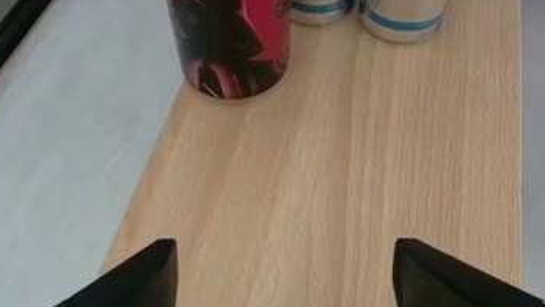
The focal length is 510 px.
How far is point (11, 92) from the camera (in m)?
0.512
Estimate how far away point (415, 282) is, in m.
0.094
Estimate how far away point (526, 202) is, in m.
0.412
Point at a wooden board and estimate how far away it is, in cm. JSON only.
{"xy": [365, 158], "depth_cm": 27.2}
